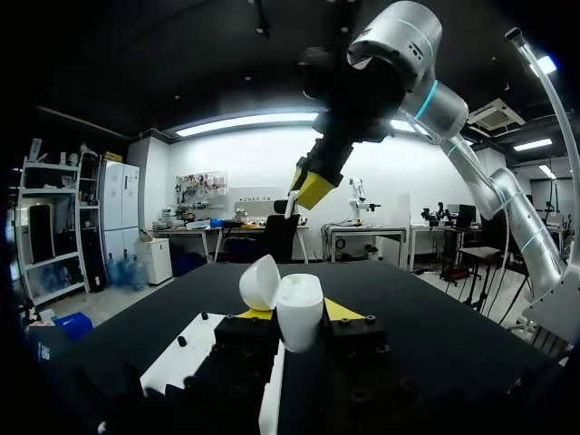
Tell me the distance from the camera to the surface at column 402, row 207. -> about 266cm
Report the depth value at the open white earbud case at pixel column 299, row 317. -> about 10cm
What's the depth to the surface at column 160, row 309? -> about 28cm
